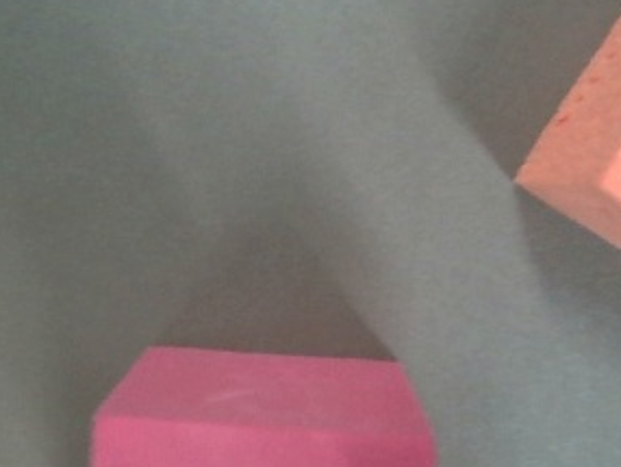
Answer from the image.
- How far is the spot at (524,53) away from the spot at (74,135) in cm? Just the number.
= 10.9
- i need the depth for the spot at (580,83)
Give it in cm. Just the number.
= 19.8
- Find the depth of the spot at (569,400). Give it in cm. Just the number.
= 20.9
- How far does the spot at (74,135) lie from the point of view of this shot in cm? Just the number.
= 20.1
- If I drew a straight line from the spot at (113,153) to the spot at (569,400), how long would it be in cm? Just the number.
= 12.6
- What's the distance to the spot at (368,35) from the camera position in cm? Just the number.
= 20.1
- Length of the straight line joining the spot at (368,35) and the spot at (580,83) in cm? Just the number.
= 5.0
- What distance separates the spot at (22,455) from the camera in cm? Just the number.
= 20.8
